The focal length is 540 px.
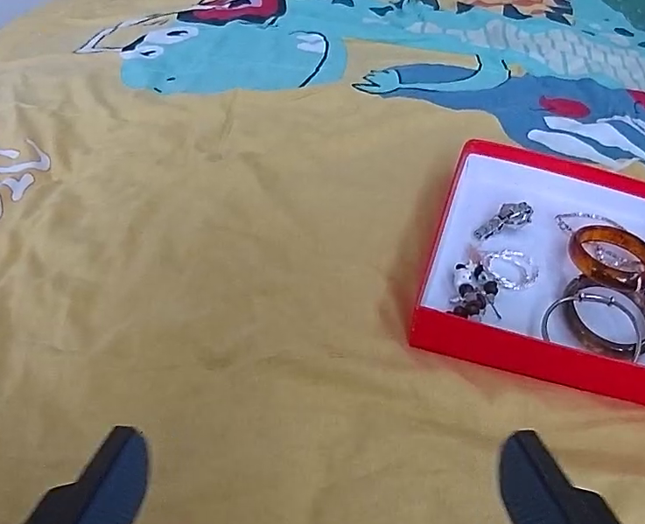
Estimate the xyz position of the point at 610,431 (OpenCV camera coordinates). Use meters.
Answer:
(0.168, 0.097, 0.272)

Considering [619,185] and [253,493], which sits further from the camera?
[619,185]

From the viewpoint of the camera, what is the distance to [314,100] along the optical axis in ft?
1.89

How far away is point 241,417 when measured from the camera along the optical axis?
0.949ft

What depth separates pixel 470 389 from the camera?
0.30 m

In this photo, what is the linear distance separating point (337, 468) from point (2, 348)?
0.781ft

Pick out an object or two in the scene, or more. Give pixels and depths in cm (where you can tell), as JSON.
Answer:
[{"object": "amber bangle", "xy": [614, 255]}, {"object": "yellow dinosaur bedspread", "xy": [223, 239], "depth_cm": 41.0}, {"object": "clear bead bracelet", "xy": [513, 269]}, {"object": "silver brooch", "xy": [503, 218], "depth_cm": 40.9}, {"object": "red box", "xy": [560, 369], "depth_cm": 29.3}, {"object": "dark bangle", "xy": [600, 324]}]

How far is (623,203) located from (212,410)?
37.4cm

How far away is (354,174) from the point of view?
472mm

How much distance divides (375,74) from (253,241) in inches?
12.79

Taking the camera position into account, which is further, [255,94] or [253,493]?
[255,94]

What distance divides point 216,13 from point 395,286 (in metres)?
0.72

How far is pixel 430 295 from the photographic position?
35.9 cm

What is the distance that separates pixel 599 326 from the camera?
0.33 meters

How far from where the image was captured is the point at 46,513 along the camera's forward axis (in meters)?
0.07

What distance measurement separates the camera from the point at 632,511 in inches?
8.60

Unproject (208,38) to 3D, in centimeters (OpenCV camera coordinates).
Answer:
(-17.2, -34.0, 76.1)

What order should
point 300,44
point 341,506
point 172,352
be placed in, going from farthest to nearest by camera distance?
point 300,44, point 172,352, point 341,506
